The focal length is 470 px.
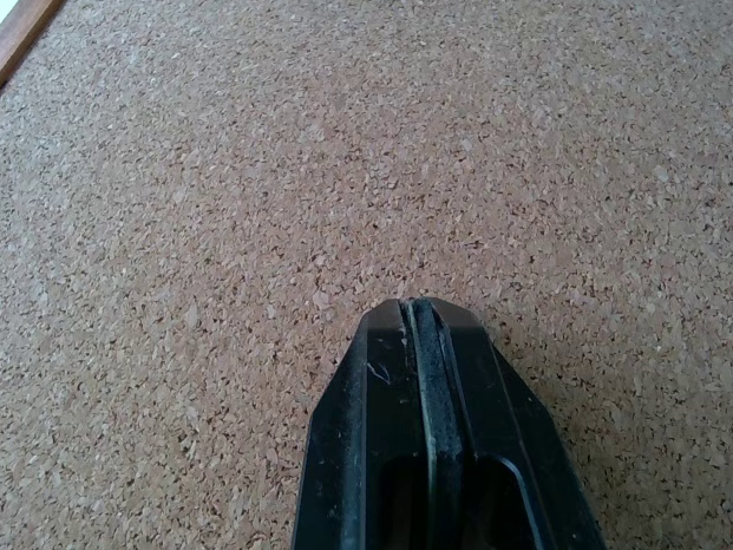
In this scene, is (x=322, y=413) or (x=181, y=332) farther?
(x=181, y=332)

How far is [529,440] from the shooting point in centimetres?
6.1

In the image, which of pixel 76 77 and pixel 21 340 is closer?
pixel 21 340

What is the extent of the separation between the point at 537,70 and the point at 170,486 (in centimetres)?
14.2

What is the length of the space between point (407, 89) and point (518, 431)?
0.107 meters

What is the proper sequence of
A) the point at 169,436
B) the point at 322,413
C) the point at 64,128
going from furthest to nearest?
the point at 64,128 > the point at 169,436 > the point at 322,413

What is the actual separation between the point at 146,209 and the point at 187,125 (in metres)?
0.031

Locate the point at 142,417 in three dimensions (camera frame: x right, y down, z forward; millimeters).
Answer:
(-52, 33, 106)

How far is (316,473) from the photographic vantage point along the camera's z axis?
0.197ft

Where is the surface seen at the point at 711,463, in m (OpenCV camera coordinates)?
(0.065, 0.035, 0.085)

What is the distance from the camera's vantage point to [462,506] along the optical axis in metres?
0.060

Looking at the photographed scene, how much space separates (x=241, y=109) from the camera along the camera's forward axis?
144 millimetres

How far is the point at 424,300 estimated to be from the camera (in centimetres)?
9.5

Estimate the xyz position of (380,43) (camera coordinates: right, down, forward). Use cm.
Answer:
(0.5, -7.4, 14.7)

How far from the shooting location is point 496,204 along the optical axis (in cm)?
11.5

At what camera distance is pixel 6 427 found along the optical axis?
111 millimetres

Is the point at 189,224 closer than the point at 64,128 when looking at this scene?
Yes

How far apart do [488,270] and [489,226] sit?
12 millimetres

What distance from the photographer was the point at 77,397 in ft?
0.364

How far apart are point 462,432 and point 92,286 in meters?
0.109

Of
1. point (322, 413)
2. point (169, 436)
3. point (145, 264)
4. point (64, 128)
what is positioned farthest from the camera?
point (64, 128)

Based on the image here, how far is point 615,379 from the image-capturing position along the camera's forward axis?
94 mm
